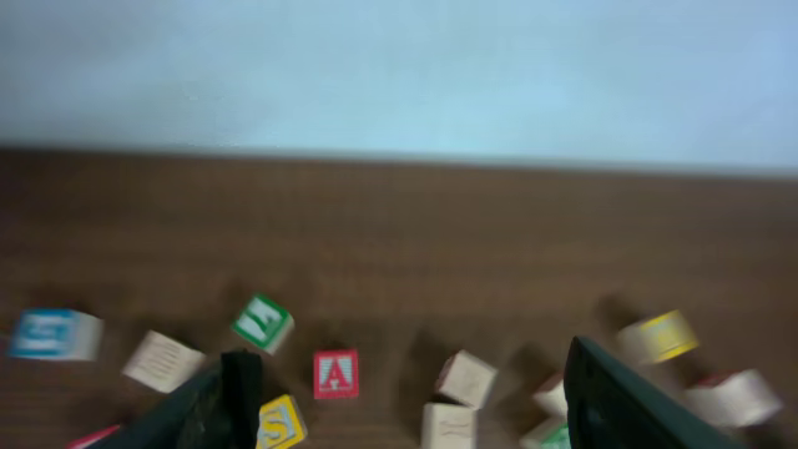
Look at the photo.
Does the cube @ <56, 336> lie closer than 18 cm to the tips of the claw?
No
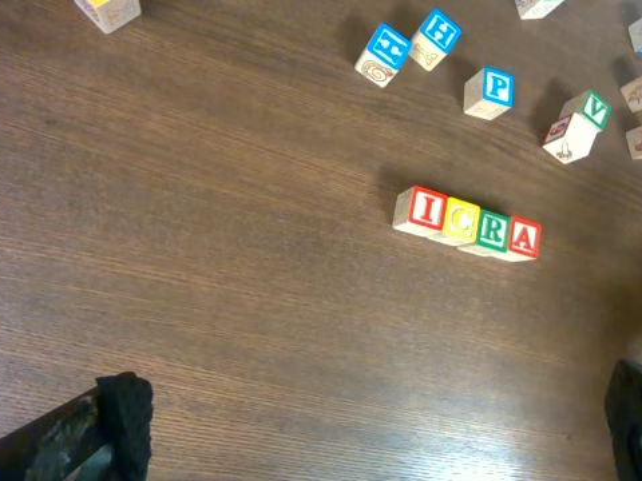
Does the cube @ <381, 59> lie closer than 60 cm to the tips of the claw?
Yes
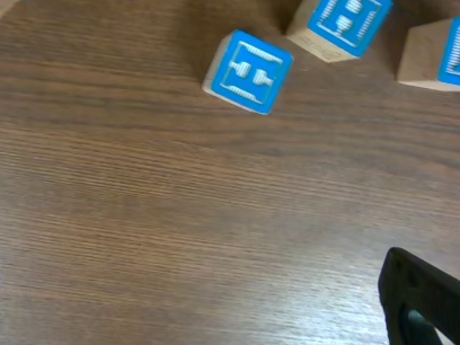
Does the cube @ <343, 10> lie closer than 30 cm to the tips of the claw?
Yes
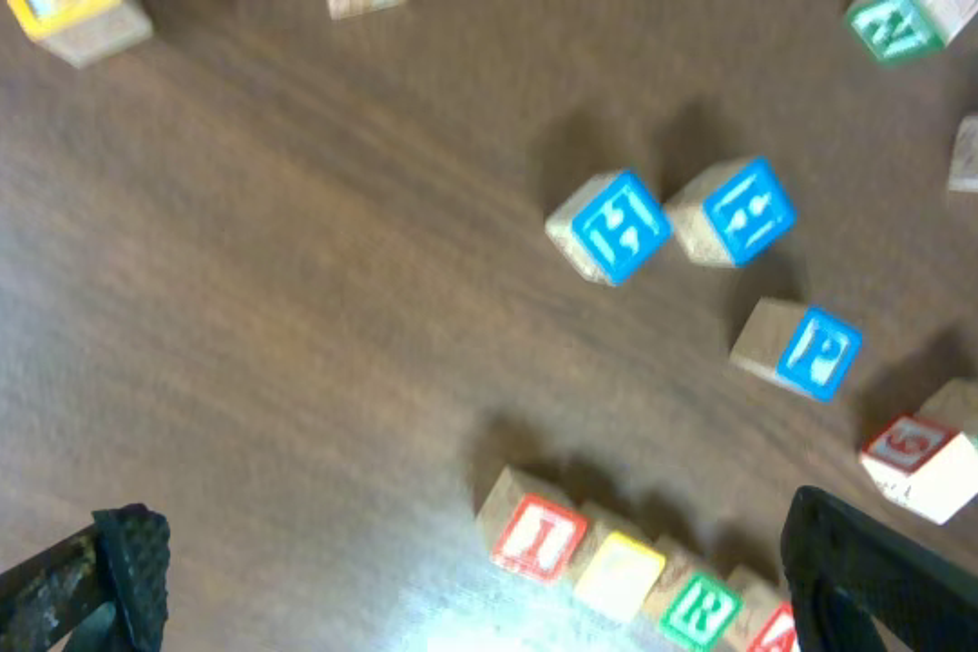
Does the cube @ <732, 210> lie closer than 30 cm to the tips of the claw?
Yes
